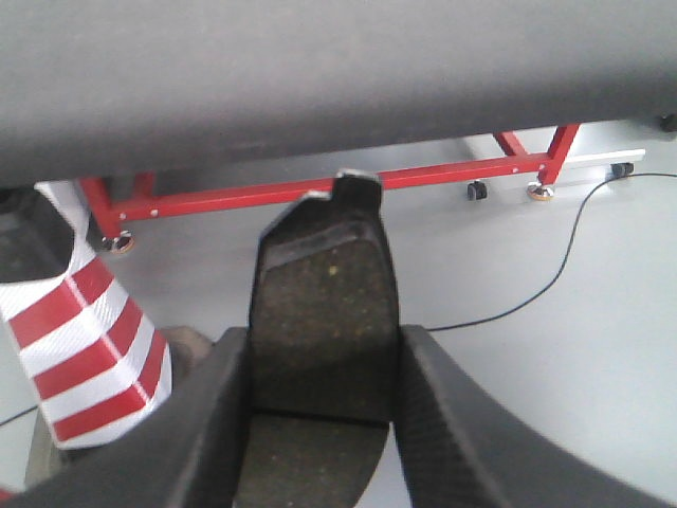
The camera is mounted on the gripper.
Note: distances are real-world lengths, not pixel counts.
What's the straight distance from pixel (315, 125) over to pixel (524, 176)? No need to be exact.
~135 centimeters

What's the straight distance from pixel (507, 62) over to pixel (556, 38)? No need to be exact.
~9 centimeters

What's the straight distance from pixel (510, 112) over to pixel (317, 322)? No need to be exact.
~57 centimeters

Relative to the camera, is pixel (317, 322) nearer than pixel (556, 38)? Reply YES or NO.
YES

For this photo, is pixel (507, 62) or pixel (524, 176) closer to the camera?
pixel (507, 62)

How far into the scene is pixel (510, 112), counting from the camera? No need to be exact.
~61 centimeters

